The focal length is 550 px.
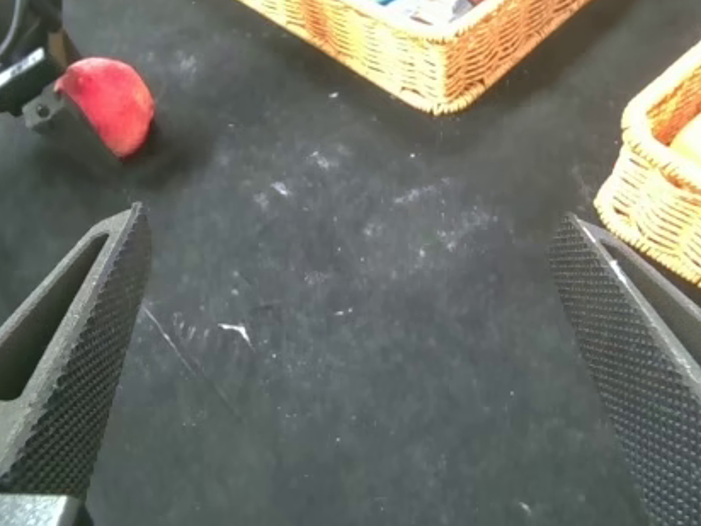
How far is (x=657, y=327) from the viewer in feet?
0.309

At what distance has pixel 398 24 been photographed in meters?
0.338

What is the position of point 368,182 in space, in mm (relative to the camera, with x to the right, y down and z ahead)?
(11, -52, 362)

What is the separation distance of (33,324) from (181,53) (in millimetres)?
435

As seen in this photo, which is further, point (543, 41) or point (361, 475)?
point (543, 41)

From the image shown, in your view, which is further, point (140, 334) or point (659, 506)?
point (140, 334)

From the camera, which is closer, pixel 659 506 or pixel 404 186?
pixel 659 506

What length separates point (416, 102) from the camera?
38.6 centimetres

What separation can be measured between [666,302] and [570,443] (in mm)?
186

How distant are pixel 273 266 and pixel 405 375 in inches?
4.20

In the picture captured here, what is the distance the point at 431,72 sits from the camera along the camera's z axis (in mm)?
357

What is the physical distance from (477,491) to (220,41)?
0.399 m

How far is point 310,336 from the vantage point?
0.313 meters

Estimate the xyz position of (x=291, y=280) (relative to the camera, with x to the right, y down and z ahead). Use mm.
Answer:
(-36, 10, 334)

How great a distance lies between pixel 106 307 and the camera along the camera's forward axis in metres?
0.099

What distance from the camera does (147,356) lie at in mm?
322

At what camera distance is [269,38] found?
0.457m

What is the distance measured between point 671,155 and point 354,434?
0.646ft

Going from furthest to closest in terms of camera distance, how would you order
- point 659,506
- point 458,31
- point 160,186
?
point 160,186, point 458,31, point 659,506

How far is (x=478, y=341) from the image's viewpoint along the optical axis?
296 mm

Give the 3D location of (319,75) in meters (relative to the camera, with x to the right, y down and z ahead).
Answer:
(-0.025, -0.144, 0.422)

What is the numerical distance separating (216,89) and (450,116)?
0.615ft

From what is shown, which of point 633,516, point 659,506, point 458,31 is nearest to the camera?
point 659,506
